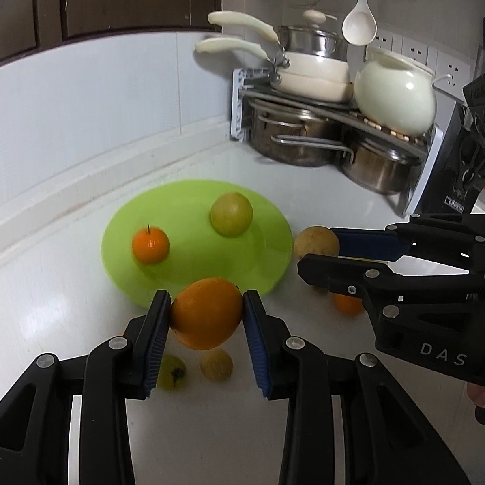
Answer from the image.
Q1. How far away from the viewer does the green fruit seen at (232, 215) sit (cm)?
A1. 27.3 cm

Q2. How wide does the hand have to open to take the green fruit seen at (232, 215) (cm)?
A2. 5.1 cm

Q3. Of the orange seen at (207, 312) and the green plate seen at (252, 260), which lies nearer to the camera?
A3. The orange

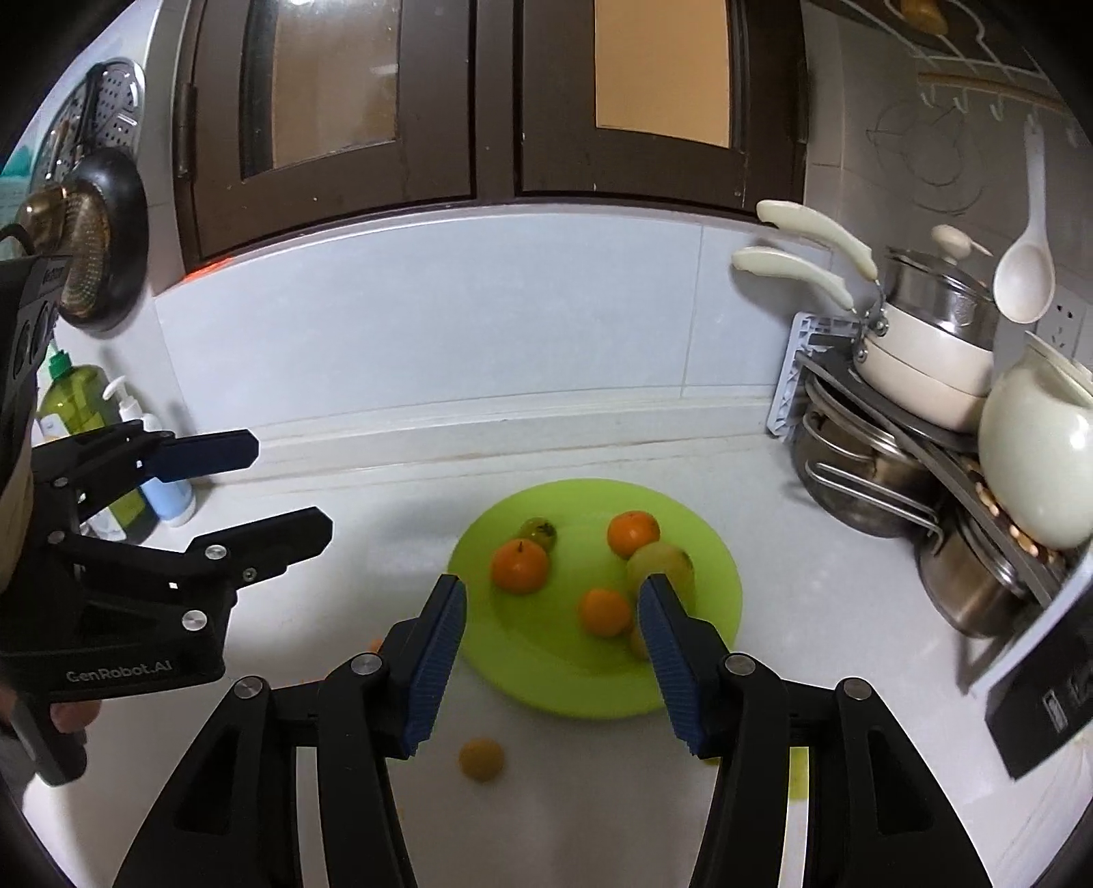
Q4. How far away from the viewer does the green apple seen at (666, 559) sit (cm)?
A4. 27.1 cm

Q5. How wide does the hand have to open to take the brown round fruit seen at (521, 562) (cm)?
A5. 4.2 cm

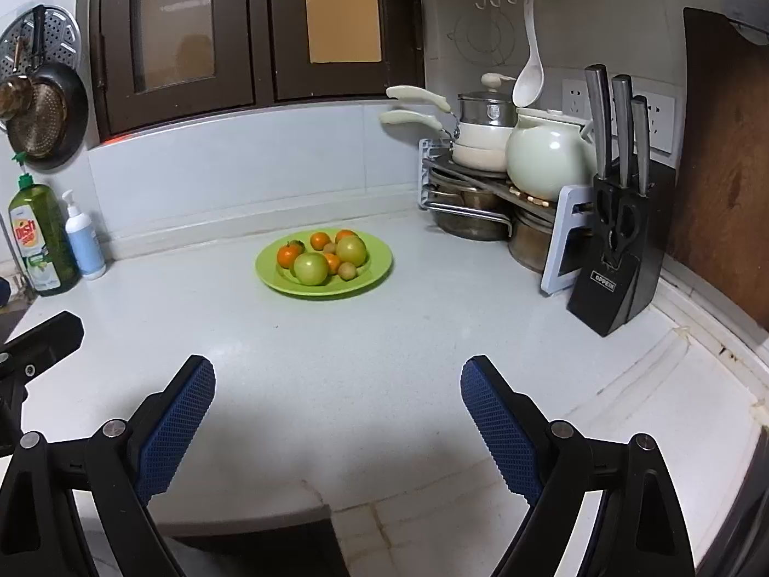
Q6. How far away from the viewer does the green apple seen at (310, 266) sit (cm)?
A6. 47.0 cm

Q7. How wide does the hand have to open to take the green apple seen at (310, 266) (cm)?
A7. 5.1 cm

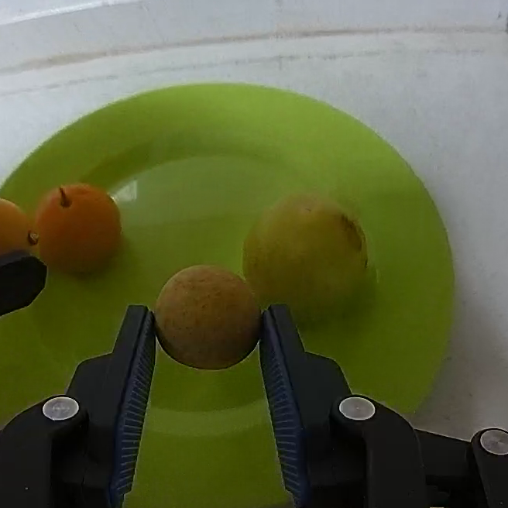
Q8. How far away from the viewer does the brown fruit seen at (207, 312) sit (cm)?
A8. 11.0 cm

Q9. How wide does the hand have to open to take the brown fruit seen at (207, 312) (cm)?
A9. 2.5 cm

